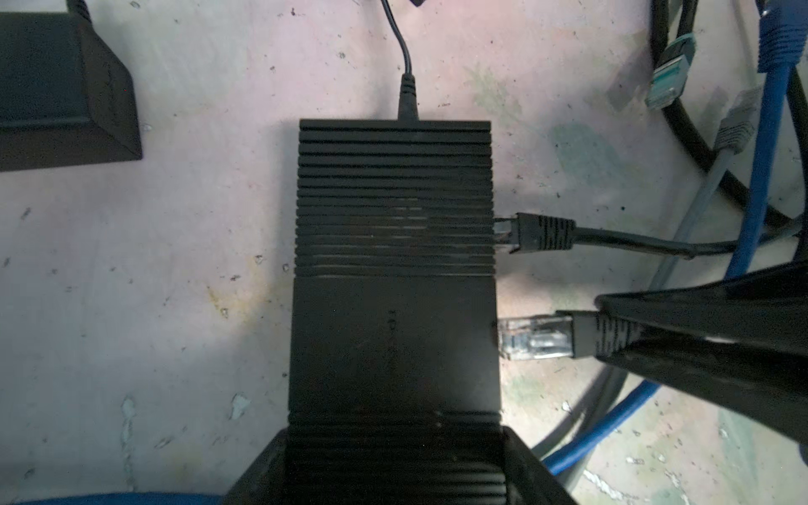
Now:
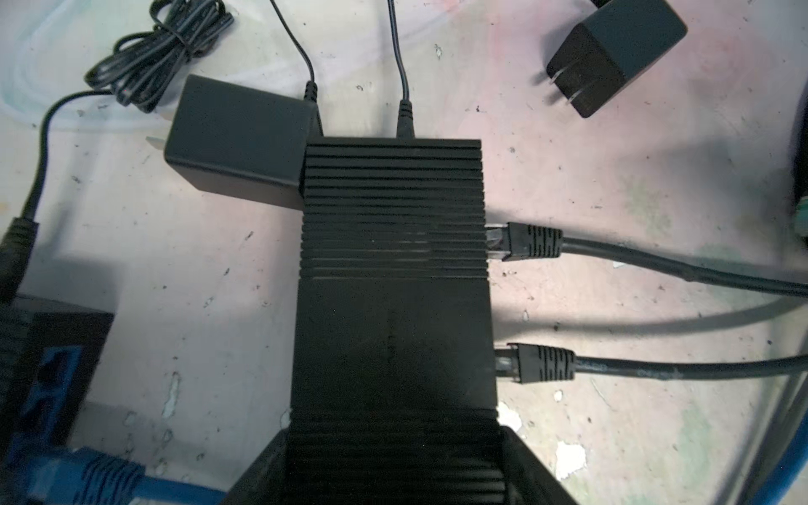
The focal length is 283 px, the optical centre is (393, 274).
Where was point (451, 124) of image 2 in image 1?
[263, 34]
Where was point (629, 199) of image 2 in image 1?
[477, 89]
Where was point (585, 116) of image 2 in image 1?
[417, 3]
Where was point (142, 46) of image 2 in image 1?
out of view
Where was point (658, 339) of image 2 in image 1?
hidden
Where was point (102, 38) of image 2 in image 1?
out of view
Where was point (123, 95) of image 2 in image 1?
out of view
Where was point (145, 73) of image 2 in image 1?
out of view
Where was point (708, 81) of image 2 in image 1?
out of view
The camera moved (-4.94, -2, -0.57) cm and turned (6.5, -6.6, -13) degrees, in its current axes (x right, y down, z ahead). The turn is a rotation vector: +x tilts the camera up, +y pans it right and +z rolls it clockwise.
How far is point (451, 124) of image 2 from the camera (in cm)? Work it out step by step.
Same point in image 1: (263, 34)
Lens distortion: small, but non-square pixels can throw off triangulation
Depth ≈ 14.4 cm
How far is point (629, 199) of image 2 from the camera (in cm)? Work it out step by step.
Same point in image 1: (477, 89)
Lens distortion: small, but non-square pixels can throw off triangulation
Depth ≈ 14.9 cm
